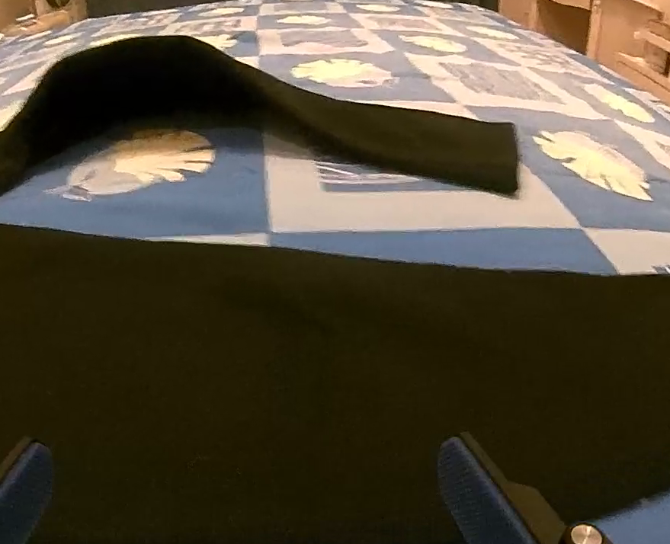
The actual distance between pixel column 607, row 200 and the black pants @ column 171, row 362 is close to 0.36 m.
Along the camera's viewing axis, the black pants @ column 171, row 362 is 0.19 m out.
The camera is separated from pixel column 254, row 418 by 0.17 m.
